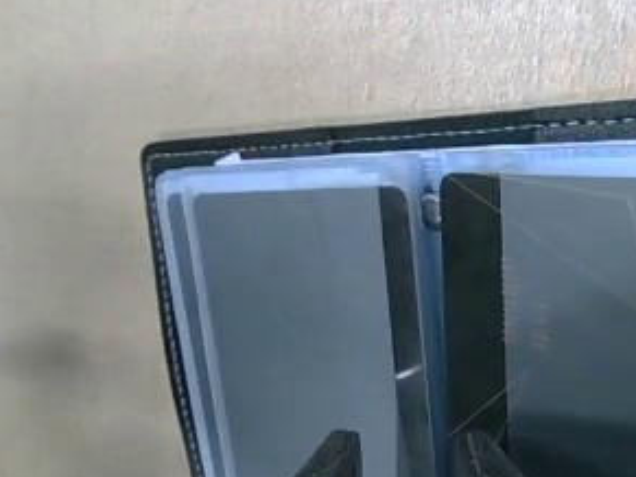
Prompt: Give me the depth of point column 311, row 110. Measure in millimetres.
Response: 174

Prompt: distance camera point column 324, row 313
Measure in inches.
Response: 6.6

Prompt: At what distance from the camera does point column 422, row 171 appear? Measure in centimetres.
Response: 15.1

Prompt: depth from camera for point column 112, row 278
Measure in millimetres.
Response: 229

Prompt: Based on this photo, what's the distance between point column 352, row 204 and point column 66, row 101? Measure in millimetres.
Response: 100

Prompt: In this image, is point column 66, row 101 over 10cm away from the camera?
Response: Yes

